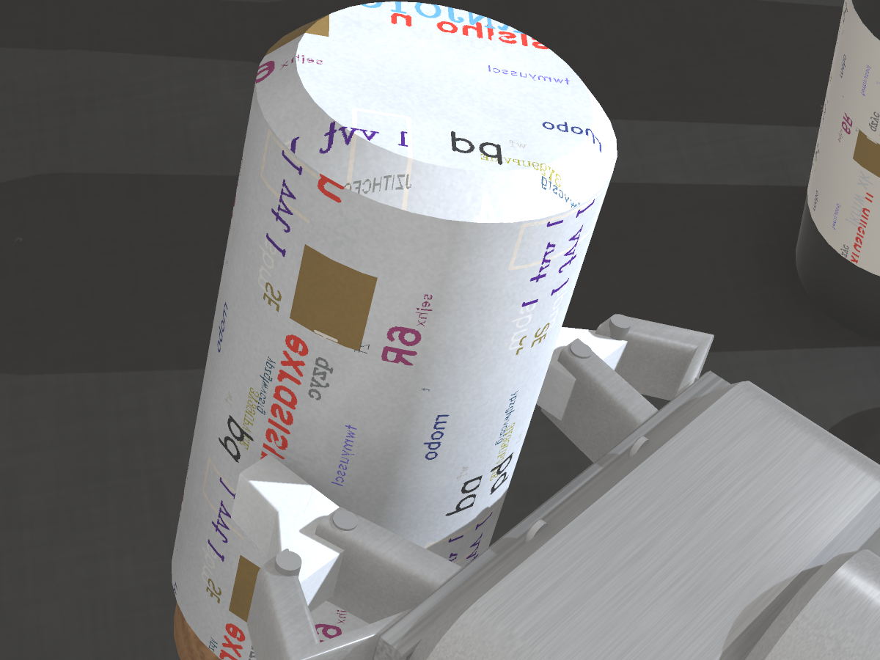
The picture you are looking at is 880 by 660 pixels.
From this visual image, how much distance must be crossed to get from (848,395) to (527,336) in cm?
44.9

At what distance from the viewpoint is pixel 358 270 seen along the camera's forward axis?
30.3 cm

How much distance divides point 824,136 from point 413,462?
429mm

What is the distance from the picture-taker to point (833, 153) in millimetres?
709

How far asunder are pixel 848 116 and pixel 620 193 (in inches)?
5.79

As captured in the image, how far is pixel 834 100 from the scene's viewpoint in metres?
0.70

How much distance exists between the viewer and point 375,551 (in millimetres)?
317

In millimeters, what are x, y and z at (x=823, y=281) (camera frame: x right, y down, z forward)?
(160, -20, 758)

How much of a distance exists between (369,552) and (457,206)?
0.07 meters

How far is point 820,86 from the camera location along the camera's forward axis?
85.0 centimetres

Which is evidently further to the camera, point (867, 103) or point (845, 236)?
point (845, 236)

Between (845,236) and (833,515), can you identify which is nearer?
(833,515)

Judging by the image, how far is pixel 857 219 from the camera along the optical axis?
0.71 metres

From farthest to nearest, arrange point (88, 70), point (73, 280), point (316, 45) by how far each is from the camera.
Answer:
1. point (88, 70)
2. point (73, 280)
3. point (316, 45)

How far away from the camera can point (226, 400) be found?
1.114 feet

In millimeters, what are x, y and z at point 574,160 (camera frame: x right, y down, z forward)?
(23, -29, 307)

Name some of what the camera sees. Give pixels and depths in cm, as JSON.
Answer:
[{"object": "jar", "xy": [387, 289], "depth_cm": 30.4}]

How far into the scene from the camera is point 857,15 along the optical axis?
0.66m
